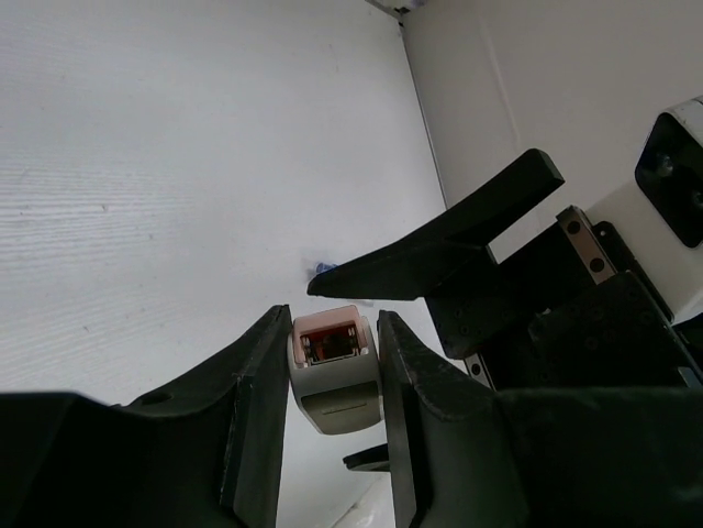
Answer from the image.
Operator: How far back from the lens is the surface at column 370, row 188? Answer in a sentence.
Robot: The depth of the surface at column 370, row 188 is 64.3 cm.
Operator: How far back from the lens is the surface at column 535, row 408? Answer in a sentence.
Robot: The depth of the surface at column 535, row 408 is 3.3 cm.
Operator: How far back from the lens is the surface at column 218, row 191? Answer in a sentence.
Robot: The depth of the surface at column 218, row 191 is 41.9 cm.
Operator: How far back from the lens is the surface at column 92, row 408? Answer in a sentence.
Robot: The depth of the surface at column 92, row 408 is 4.0 cm.
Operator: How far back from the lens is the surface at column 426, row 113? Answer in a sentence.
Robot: The depth of the surface at column 426, row 113 is 87.5 cm.
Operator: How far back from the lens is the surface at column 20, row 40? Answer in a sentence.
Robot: The depth of the surface at column 20, row 40 is 30.5 cm.
